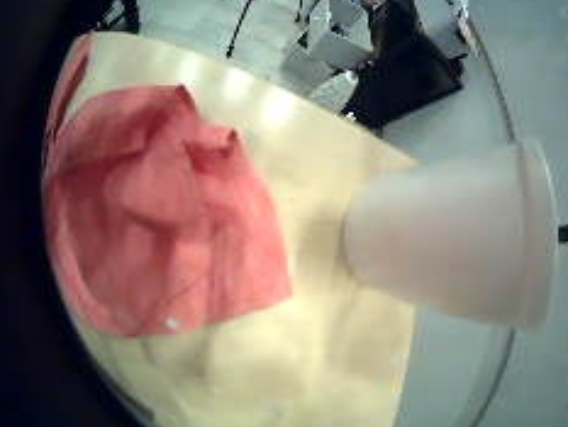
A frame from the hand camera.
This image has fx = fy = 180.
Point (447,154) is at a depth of 55.1 cm.
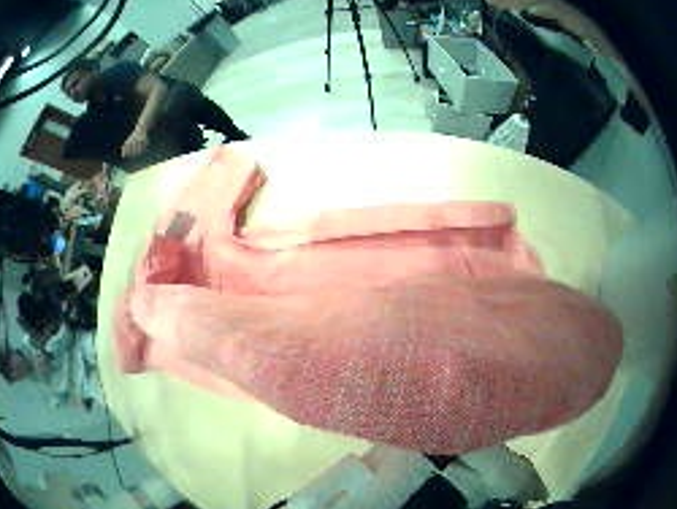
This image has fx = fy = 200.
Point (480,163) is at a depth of 19.0 cm.
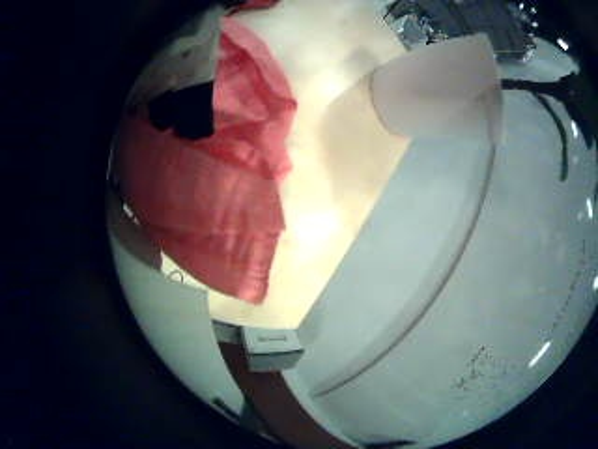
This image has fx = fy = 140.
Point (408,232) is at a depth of 66.6 cm.
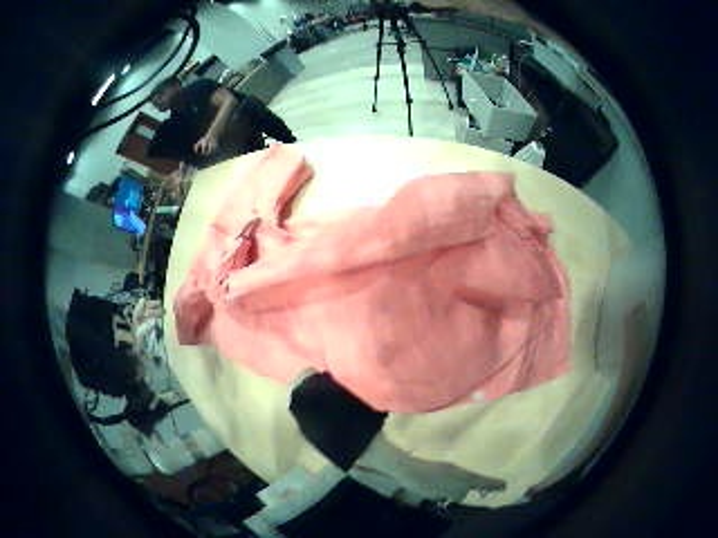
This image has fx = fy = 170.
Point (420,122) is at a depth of 96.2 cm.
